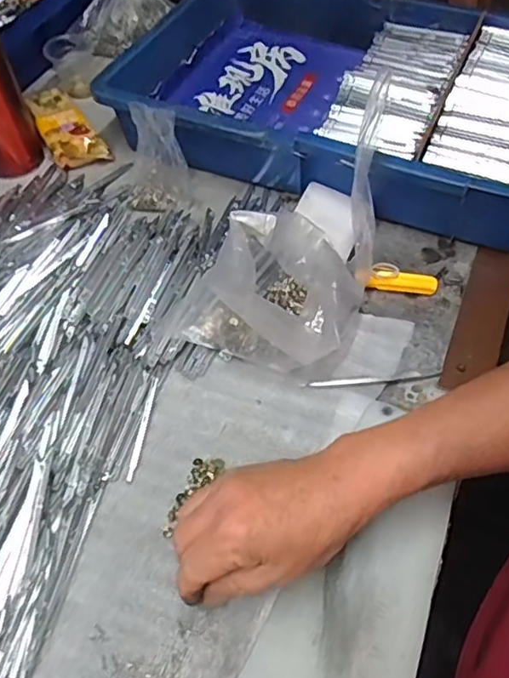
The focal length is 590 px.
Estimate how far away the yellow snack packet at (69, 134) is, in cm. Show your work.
Edges: (44, 90), (86, 166)
Physical size ≈ 9.0 cm
Size in the image = √((86 − 44)² + (166 − 90)²) = 87 px
Distance = focal length × physical size ÷ size in the image = 590 × 9.0 ÷ 87 = 61.0 cm
